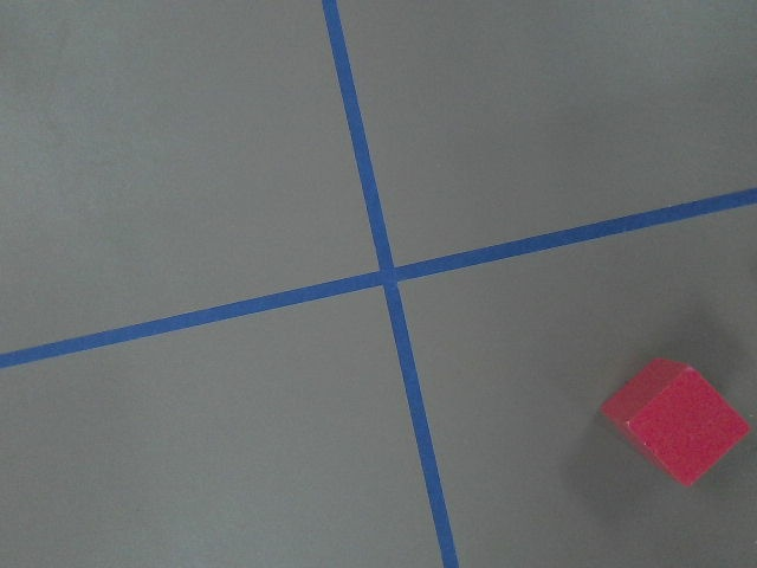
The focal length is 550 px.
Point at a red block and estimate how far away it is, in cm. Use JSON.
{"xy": [668, 411], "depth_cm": 30.7}
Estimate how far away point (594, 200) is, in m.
0.361
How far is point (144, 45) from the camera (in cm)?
38.6
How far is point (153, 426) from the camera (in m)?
0.380
